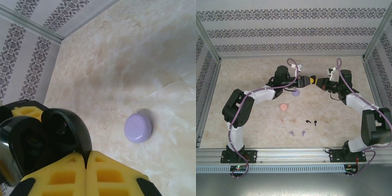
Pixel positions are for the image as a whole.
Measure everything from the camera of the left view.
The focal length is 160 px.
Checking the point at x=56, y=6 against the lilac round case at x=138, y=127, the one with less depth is the lilac round case at x=138, y=127.
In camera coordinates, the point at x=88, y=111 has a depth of seventeen inches.
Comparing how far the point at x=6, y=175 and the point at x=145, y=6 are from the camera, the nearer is the point at x=6, y=175.
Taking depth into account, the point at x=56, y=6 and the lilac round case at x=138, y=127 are twenty-three inches apart.
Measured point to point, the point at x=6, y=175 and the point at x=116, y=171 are two inches apart.
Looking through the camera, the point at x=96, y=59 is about eighteen inches away.
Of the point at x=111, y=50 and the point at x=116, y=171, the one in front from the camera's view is the point at x=116, y=171.
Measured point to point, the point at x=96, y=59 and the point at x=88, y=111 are six inches apart.
